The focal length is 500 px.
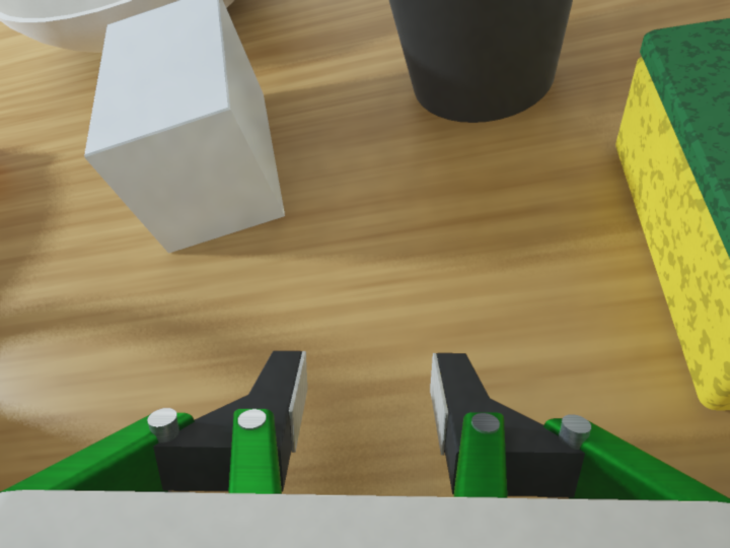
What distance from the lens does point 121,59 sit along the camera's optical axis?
0.165 m

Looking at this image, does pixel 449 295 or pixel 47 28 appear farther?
pixel 47 28

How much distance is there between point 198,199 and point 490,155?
97 millimetres

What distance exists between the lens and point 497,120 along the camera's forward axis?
17.9cm

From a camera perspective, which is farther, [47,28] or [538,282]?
[47,28]

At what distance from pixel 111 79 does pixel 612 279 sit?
16.2cm

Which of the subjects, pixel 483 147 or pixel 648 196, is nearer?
pixel 648 196

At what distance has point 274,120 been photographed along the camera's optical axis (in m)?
0.206

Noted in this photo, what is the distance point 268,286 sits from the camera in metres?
0.157

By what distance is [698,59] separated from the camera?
0.390 feet

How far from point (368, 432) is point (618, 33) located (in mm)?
176

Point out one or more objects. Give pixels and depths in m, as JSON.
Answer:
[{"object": "block", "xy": [184, 125], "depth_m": 0.137}]

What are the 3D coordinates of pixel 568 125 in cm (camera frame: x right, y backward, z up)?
(6.9, -17.0, 5.0)

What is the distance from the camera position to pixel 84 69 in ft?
0.870

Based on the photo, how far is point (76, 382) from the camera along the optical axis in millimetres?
152

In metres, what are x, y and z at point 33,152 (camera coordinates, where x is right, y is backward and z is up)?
(-0.152, -0.230, 0.056)

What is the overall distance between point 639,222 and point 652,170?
19mm

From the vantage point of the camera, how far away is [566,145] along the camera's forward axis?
0.165 meters
